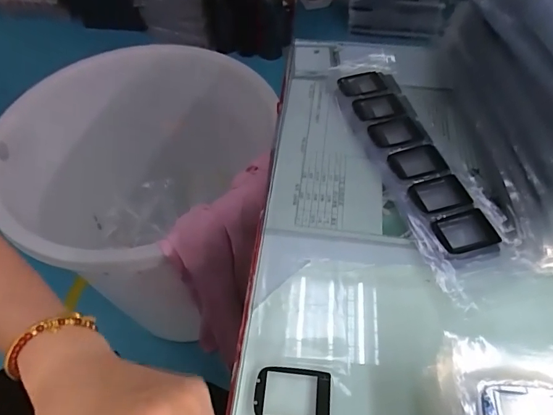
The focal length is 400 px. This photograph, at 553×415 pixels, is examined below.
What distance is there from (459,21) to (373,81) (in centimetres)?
11.4

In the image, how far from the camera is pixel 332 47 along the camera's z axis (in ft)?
1.74

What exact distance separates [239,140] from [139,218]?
31.8 centimetres

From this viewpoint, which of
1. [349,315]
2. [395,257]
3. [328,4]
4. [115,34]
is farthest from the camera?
[328,4]

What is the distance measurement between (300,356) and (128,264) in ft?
1.17

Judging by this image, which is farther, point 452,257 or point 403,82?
point 403,82

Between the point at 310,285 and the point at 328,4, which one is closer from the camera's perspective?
the point at 310,285

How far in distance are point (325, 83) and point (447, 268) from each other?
26.1cm

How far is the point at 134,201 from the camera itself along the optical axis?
101.9 cm

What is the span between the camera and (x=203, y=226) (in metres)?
0.58

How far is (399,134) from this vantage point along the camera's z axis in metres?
0.41

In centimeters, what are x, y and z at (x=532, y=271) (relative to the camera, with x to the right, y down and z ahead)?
(21.0, 5.2, 32.8)

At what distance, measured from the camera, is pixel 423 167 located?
1.271 feet

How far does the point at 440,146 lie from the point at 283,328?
0.25 meters

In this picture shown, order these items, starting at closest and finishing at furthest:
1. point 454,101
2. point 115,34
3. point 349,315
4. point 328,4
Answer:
point 349,315 < point 454,101 < point 115,34 < point 328,4

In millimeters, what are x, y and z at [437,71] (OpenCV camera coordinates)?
(192, -161, 478)

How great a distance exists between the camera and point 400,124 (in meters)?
0.43

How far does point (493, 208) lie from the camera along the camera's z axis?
363 millimetres

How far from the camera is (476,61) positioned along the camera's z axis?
0.43m

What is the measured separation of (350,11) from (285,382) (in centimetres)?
227.9

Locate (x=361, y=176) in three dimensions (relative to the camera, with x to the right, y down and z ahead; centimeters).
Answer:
(8.3, -3.0, 39.0)

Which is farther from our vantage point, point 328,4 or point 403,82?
point 328,4

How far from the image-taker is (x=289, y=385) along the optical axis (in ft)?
0.92
